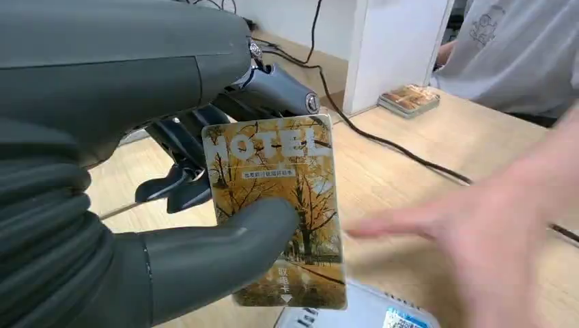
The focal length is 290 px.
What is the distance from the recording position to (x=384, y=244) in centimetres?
22.3

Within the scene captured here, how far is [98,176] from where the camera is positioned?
0.917ft

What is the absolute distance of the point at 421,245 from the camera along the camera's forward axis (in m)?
0.22

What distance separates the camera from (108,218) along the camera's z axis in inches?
9.41

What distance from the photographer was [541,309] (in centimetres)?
18.5
